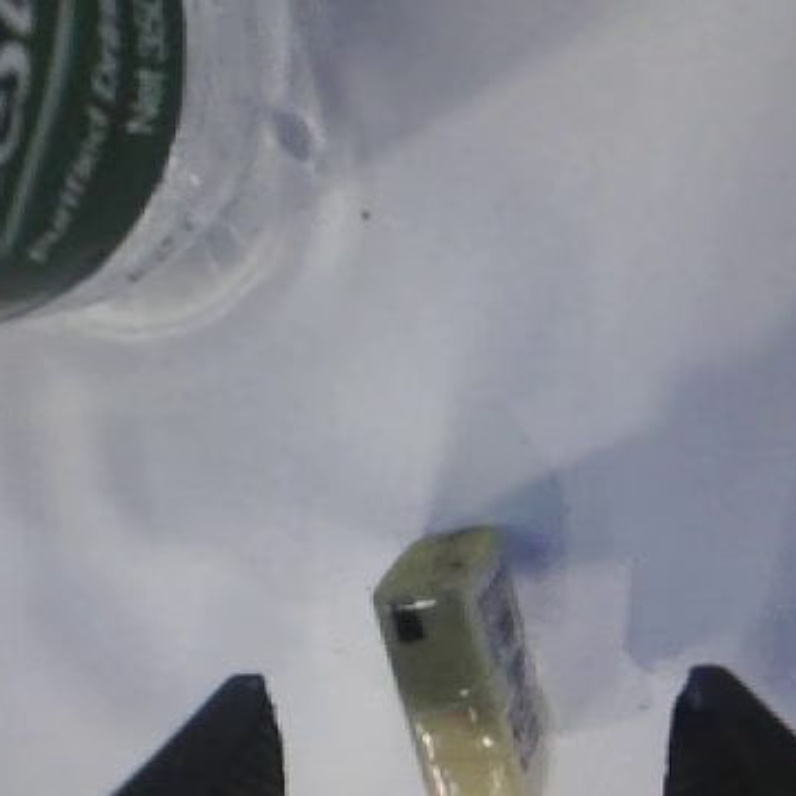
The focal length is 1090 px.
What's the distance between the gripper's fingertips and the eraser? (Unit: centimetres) About 0.5 cm
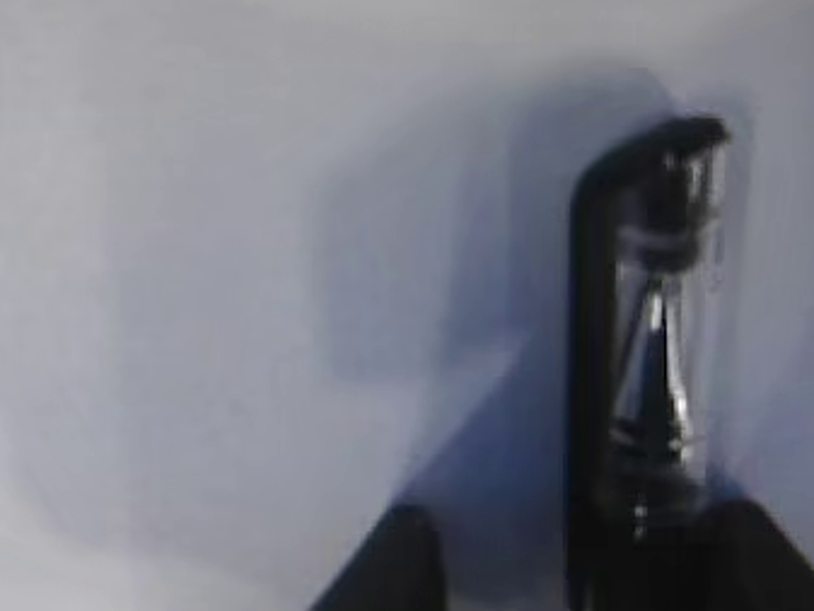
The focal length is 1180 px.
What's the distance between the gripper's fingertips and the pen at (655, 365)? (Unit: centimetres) About 2.7 cm
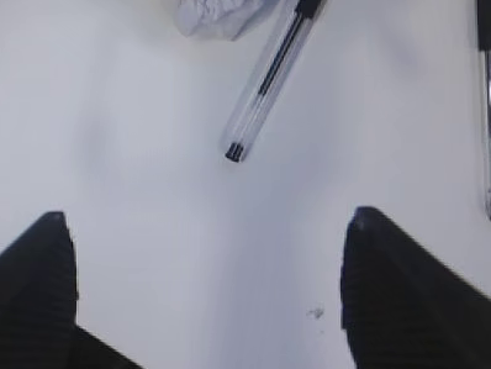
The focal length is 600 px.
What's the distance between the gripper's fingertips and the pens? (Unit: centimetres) About 20.9 cm
